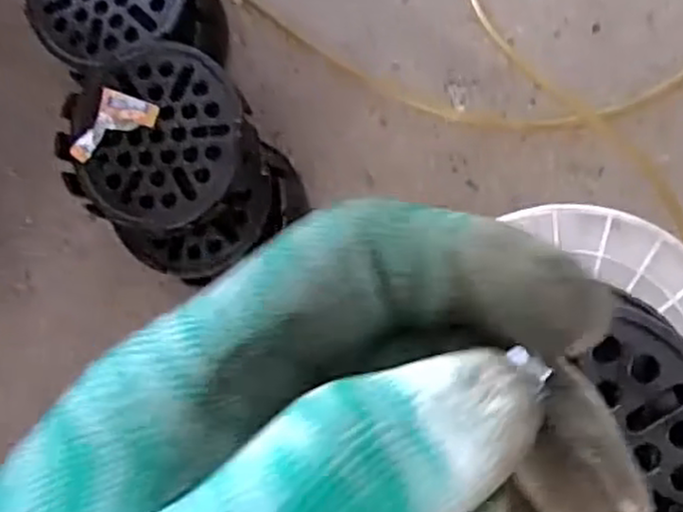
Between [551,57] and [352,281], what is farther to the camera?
[551,57]

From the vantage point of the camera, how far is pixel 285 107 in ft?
2.082

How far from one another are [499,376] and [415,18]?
551 mm

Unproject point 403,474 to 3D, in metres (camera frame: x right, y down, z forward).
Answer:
(0.008, 0.028, 0.093)

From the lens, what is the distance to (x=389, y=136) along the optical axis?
619mm

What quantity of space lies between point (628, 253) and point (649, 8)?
0.294 m

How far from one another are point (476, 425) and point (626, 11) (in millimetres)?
565

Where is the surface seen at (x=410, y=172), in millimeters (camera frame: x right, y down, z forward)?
(59, -68, 613)

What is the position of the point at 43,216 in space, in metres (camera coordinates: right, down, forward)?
(-0.271, -0.034, 0.747)

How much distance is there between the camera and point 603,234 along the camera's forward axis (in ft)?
1.234

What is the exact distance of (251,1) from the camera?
2.129ft

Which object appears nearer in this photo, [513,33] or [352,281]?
[352,281]

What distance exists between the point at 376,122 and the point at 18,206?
13.37 inches

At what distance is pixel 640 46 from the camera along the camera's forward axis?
1.886 ft

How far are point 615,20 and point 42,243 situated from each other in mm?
548

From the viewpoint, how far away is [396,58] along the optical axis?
61.8 cm

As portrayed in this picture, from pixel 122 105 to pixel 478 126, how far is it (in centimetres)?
27.1

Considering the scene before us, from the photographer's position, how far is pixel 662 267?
0.368m

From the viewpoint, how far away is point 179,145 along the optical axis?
1.860 ft

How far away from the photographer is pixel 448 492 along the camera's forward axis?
0.319ft
